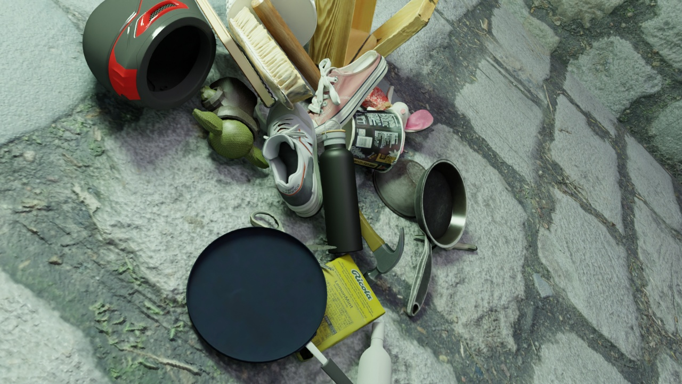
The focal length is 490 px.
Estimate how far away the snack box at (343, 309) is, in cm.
77.8
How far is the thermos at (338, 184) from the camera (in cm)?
85.3
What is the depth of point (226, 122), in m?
0.815
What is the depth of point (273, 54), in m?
0.871
